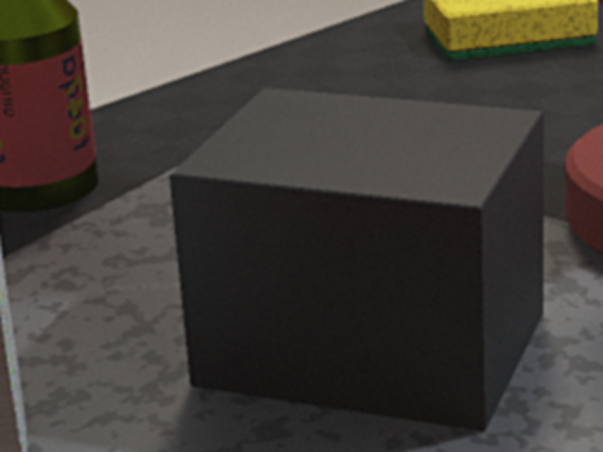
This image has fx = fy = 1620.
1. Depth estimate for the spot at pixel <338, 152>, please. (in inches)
25.7in.
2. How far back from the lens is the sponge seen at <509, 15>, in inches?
40.3in.
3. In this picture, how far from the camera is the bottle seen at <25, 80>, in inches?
32.7in.
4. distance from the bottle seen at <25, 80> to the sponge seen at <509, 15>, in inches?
13.4in.
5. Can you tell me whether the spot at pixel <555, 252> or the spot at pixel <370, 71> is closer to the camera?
The spot at pixel <555, 252>.
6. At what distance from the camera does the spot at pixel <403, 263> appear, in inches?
24.5in.
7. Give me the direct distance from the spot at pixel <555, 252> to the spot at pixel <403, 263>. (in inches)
6.9in.
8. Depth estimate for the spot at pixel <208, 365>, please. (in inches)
26.7in.
